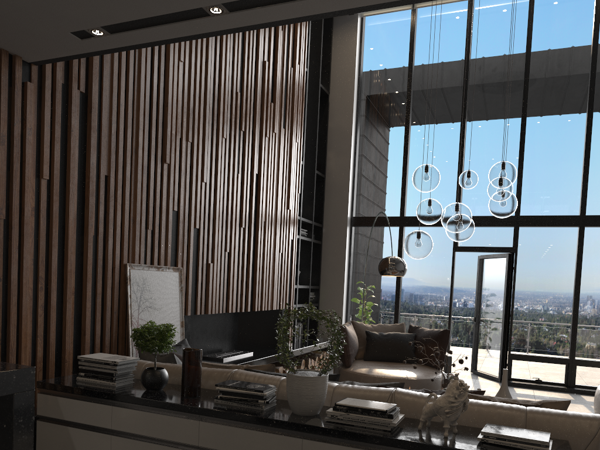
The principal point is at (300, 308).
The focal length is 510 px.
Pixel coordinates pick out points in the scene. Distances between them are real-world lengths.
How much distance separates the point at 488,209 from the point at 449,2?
321cm

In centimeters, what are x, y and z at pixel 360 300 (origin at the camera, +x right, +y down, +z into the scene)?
(102, -13, 866)

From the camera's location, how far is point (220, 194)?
17.3ft

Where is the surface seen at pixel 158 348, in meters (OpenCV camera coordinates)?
(-0.81, 0.23, 2.92)

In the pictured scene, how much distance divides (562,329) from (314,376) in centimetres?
620

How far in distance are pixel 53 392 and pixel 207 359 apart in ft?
8.98

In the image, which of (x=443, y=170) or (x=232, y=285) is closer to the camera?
(x=232, y=285)

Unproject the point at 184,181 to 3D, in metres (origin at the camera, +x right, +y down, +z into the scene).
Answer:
(-1.06, -1.17, 4.72)

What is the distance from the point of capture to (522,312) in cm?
770

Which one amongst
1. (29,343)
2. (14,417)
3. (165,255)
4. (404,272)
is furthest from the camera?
(404,272)

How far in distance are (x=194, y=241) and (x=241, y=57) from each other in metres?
2.17

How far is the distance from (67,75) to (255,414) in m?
2.65

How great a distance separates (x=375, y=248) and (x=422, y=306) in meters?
1.24

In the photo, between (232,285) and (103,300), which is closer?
(103,300)

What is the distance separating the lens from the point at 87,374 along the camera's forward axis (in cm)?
311

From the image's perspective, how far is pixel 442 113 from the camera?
807 centimetres

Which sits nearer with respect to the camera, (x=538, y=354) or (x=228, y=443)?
(x=228, y=443)

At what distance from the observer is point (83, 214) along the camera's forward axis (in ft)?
12.0

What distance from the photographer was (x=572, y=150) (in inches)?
291

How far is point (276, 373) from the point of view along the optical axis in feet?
10.6

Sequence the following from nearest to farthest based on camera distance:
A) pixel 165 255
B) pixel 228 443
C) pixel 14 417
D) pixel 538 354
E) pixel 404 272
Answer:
pixel 14 417 → pixel 228 443 → pixel 165 255 → pixel 404 272 → pixel 538 354

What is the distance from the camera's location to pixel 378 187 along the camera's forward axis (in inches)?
334

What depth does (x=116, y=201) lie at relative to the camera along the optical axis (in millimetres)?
3927
